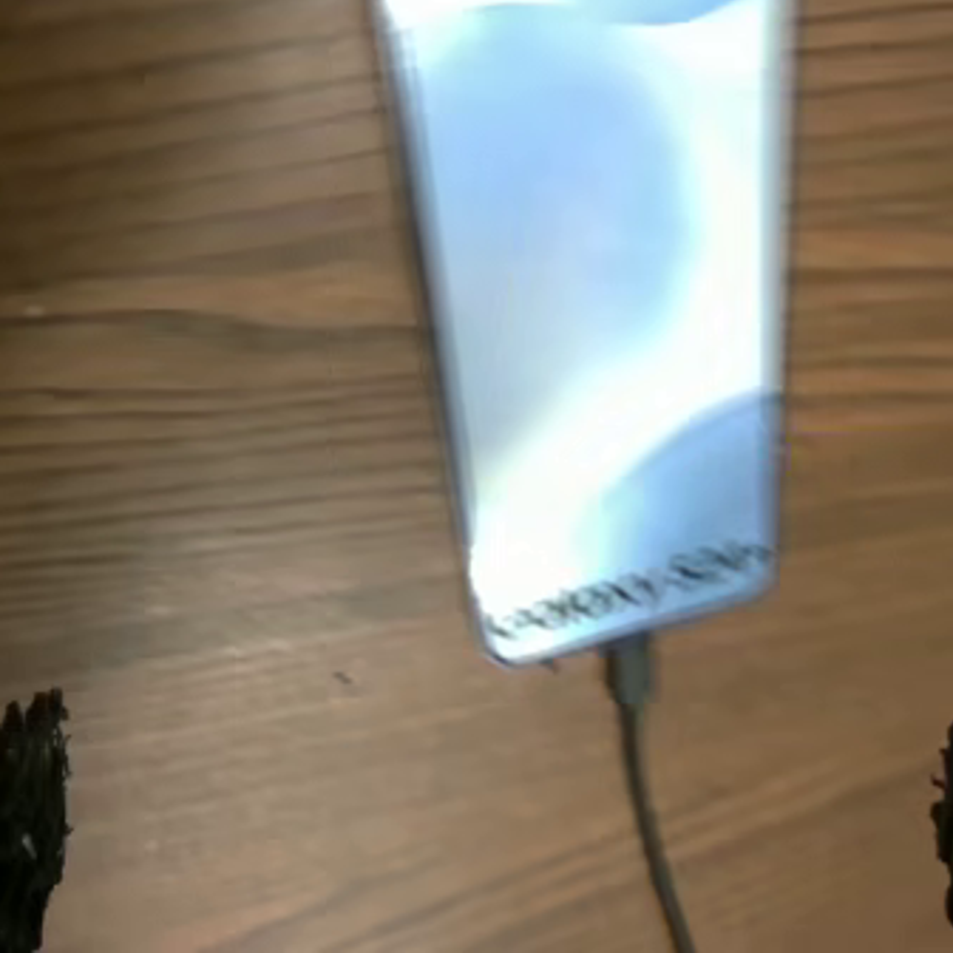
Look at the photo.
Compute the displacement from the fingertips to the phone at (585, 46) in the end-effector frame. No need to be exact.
1cm right, 6cm up, 11cm forward
